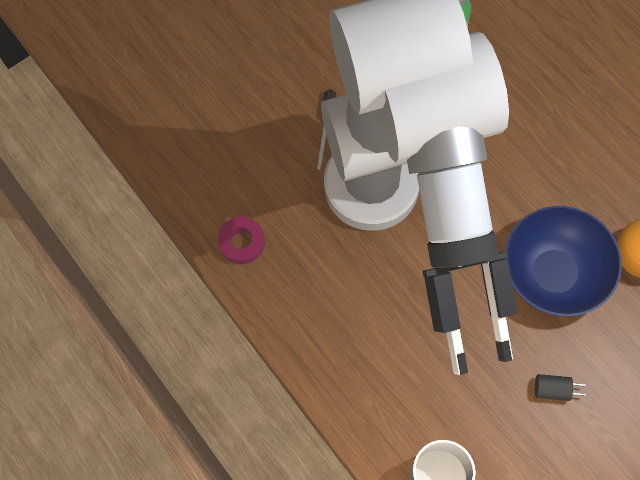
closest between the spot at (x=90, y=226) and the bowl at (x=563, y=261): the bowl at (x=563, y=261)
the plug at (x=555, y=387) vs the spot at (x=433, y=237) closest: the spot at (x=433, y=237)
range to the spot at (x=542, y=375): 1.29m
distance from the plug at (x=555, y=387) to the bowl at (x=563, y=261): 0.19m
